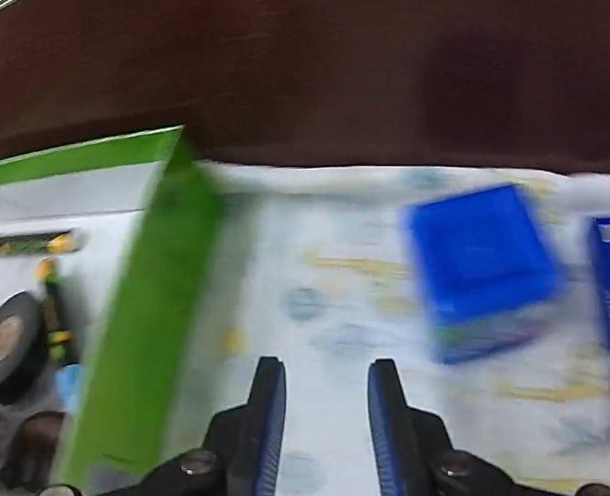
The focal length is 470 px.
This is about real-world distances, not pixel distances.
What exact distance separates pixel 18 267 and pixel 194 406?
203mm

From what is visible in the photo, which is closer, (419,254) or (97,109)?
(419,254)

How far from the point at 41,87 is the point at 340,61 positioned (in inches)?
6.92

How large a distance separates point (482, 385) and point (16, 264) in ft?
1.084

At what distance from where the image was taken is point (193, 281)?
0.795ft

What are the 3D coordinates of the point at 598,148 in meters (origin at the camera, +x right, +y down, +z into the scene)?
(0.137, -0.048, 0.187)

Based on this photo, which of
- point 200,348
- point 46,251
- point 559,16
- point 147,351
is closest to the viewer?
point 559,16

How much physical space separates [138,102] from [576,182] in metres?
0.228

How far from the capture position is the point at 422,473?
0.077 m

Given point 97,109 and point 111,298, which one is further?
point 97,109

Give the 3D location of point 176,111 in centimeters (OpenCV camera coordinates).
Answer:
(-6.8, -7.1, 23.4)

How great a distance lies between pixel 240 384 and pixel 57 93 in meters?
0.192

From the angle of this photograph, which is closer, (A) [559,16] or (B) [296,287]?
(A) [559,16]

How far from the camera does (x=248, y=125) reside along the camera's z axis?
23.3 centimetres

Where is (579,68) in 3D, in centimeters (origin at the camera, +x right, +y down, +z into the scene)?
(11.0, -7.4, 15.8)

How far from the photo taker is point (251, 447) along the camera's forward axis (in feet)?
0.275

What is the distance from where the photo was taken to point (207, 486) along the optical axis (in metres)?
0.073

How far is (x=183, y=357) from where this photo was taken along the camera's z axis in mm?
231

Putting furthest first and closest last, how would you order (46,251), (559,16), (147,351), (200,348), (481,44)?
(46,251), (200,348), (147,351), (481,44), (559,16)

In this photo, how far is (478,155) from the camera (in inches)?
8.37

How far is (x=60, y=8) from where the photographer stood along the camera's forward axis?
0.186 meters

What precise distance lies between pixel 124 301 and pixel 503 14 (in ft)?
0.625

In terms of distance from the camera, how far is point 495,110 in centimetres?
18.9
